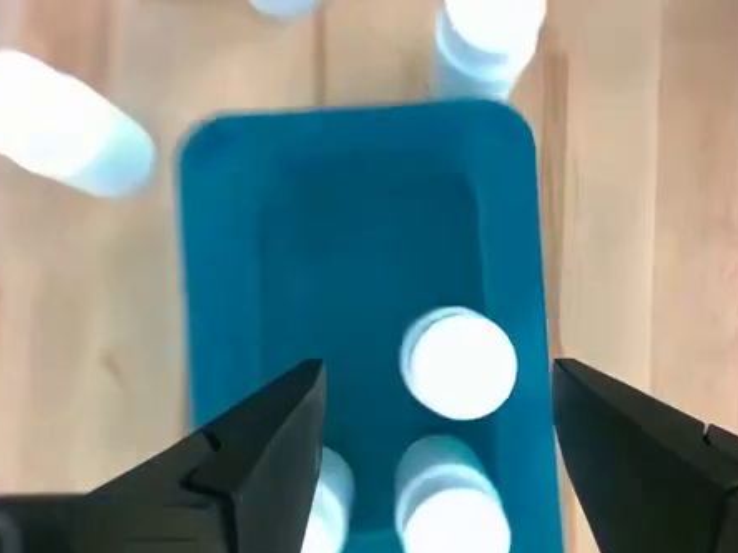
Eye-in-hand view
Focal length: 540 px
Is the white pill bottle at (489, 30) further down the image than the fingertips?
no

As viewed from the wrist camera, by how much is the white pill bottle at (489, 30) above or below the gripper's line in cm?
up 7.7

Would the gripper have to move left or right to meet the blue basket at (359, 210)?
left

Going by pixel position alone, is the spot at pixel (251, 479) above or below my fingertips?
below

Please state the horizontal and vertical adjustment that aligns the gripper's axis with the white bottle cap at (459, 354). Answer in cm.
right 0.8, down 2.4

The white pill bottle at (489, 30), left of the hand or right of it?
right

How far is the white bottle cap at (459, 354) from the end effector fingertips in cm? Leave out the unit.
6.9

